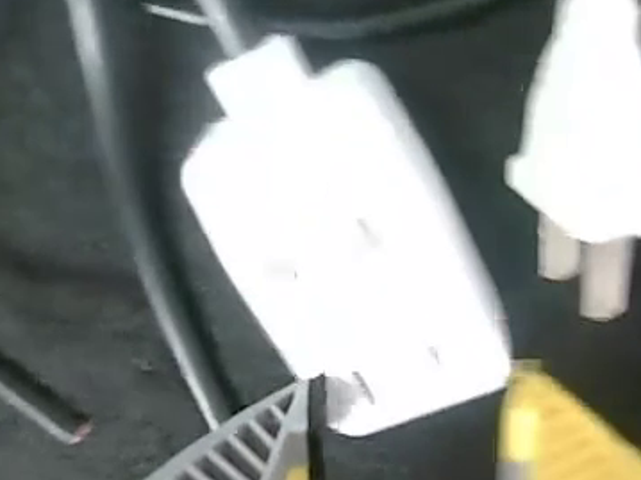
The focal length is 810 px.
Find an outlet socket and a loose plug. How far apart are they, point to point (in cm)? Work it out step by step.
Outlet socket: pixel (345, 247), depth ≈ 11.5 cm
Loose plug: pixel (597, 131), depth ≈ 10.3 cm
Difference across the image ≈ 3.5 cm
Depth difference = 11.5 − 10.3 = 1.2 cm
Straight-line distance = √(difference across the image² + depth difference²) = √(3.5² + 1.2²) = 3.7 cm
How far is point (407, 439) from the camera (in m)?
0.14
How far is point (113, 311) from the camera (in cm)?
13.3
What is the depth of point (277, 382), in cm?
14.0
